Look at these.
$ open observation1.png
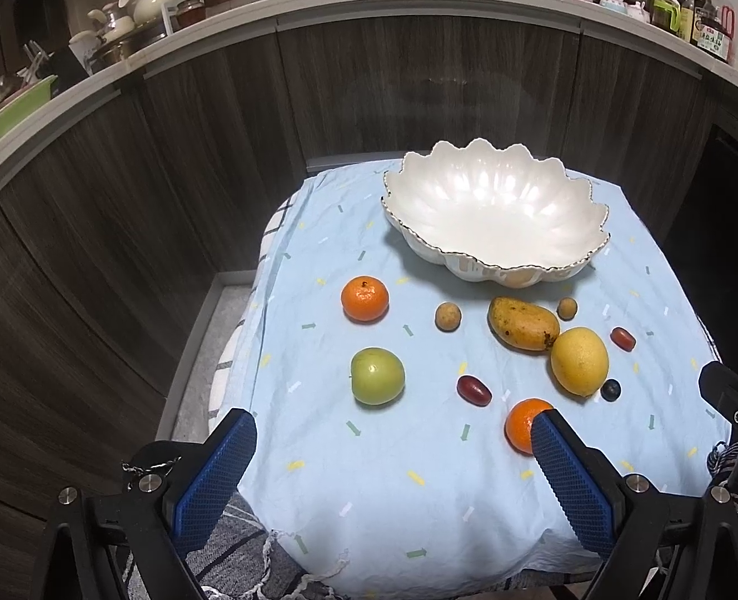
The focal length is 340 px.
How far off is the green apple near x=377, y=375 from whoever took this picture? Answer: 26.3 centimeters
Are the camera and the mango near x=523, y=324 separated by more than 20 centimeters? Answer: yes
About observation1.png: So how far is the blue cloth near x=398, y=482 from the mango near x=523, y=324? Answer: 17.7 centimeters
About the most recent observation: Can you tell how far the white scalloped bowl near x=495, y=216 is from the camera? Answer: 43.7 centimeters
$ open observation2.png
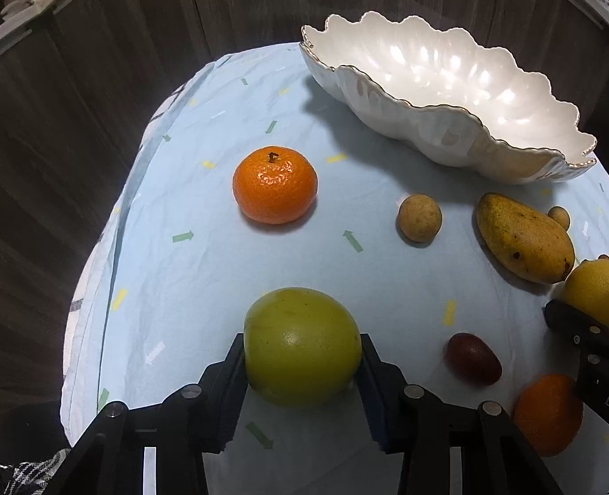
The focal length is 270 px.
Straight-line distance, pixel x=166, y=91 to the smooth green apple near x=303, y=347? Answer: 67.4 centimeters
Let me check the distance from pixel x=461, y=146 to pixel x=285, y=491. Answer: 19.5 centimeters
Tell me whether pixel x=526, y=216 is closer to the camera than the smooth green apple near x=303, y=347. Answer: no
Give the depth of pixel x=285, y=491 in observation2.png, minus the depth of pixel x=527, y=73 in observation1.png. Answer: -42.6 centimeters
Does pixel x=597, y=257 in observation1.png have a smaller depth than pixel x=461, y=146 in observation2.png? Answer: no
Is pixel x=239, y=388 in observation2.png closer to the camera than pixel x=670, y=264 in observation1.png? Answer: yes
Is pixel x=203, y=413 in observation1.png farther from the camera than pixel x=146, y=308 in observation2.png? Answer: yes
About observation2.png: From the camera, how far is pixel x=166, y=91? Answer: 50.9 centimeters
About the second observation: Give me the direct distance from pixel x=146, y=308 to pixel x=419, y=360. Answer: 14.8 centimeters
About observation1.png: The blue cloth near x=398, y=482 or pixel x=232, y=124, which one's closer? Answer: the blue cloth near x=398, y=482
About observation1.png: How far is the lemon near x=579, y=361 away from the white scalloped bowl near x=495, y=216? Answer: 25.7 centimeters
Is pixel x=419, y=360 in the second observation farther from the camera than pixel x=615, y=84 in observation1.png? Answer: no
